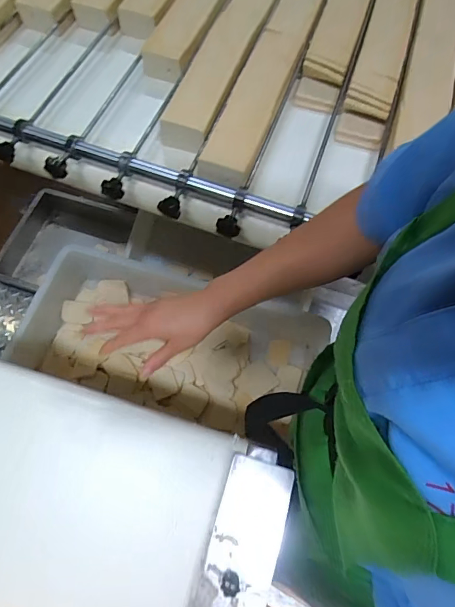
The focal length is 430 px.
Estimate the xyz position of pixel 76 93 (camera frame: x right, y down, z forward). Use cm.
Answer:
(-28.7, -39.8, 79.2)

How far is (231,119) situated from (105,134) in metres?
0.212

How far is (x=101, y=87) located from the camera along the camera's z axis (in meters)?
0.813

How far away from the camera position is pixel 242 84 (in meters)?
0.708

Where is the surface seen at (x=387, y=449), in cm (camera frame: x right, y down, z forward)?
(9.3, 8.5, 25.2)

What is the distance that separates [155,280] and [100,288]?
137 mm

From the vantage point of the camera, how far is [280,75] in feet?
2.431

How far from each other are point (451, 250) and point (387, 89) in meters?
0.576

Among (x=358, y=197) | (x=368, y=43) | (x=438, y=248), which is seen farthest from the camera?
(x=368, y=43)

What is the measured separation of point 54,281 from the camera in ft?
3.359

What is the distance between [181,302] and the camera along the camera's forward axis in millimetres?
487

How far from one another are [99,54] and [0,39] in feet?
0.606

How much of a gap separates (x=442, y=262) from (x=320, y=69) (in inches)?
26.05

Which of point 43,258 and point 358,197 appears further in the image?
point 43,258

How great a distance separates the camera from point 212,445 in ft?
1.876

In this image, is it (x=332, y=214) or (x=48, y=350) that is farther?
(x=48, y=350)

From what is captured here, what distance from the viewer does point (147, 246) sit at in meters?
1.471

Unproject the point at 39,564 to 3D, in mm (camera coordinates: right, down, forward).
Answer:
(-241, 333, 547)

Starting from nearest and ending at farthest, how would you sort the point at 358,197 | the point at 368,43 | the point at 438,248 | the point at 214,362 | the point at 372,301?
the point at 438,248
the point at 372,301
the point at 358,197
the point at 368,43
the point at 214,362

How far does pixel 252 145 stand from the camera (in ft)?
2.307

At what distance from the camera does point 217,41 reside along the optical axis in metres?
0.833

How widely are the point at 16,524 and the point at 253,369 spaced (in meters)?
0.594
